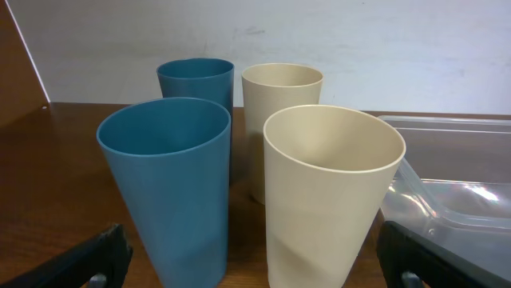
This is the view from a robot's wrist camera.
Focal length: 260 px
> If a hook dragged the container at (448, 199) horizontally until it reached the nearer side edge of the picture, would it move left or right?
right
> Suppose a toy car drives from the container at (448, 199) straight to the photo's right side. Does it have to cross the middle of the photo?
no
